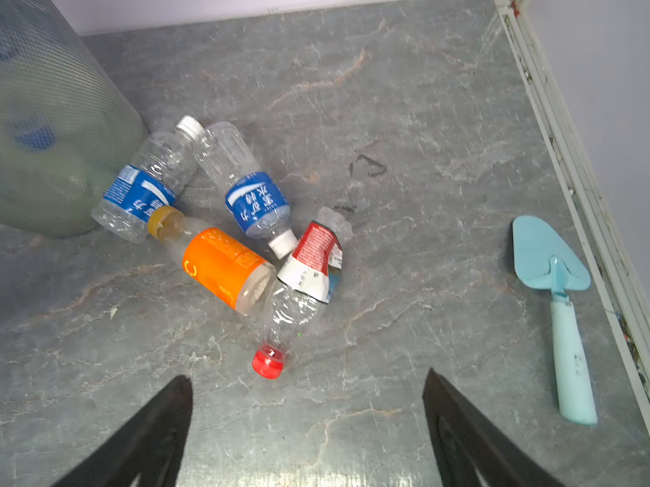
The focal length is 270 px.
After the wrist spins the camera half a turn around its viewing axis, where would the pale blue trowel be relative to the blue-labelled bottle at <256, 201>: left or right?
Left

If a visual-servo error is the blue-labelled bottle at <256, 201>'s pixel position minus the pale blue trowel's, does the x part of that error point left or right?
Left

